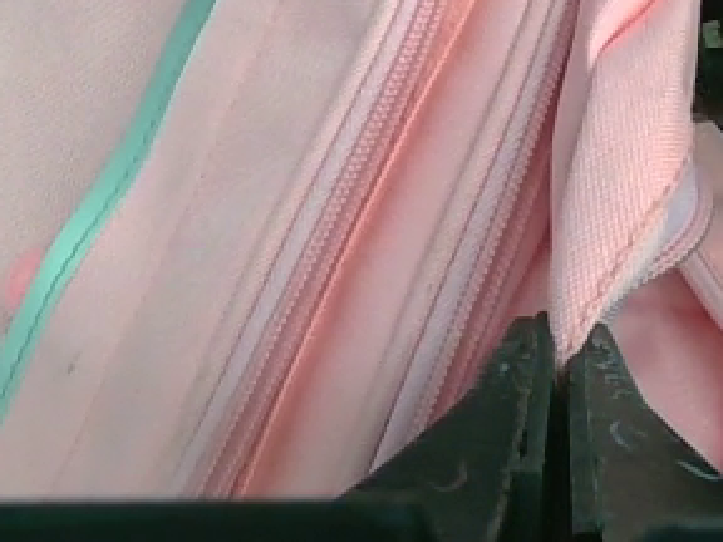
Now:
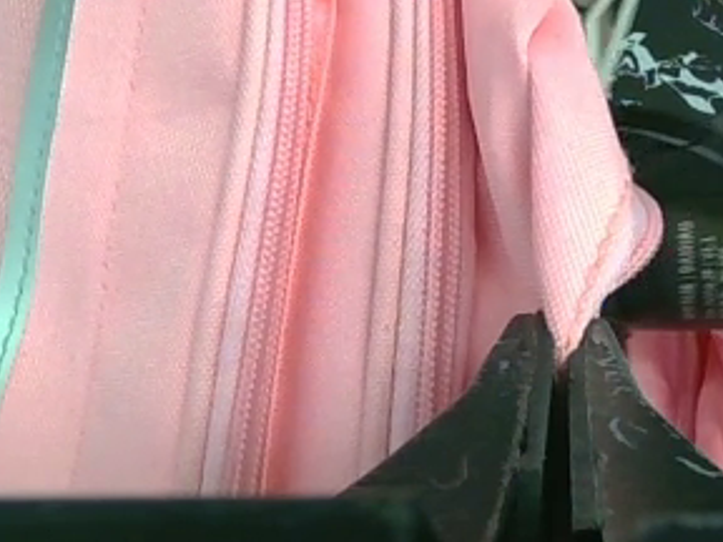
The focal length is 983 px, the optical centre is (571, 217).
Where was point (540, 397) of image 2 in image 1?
on the gripper
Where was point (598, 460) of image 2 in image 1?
on the gripper
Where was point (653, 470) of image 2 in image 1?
on the gripper
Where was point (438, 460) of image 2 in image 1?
on the gripper
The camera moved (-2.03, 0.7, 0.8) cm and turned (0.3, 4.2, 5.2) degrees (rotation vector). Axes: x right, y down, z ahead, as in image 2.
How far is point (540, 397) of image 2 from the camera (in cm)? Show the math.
In image 1: it moves with the camera, so can't triangulate
Estimated depth ≈ 11.0 cm
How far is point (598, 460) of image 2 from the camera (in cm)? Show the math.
In image 1: it moves with the camera, so can't triangulate
Estimated depth ≈ 9.0 cm
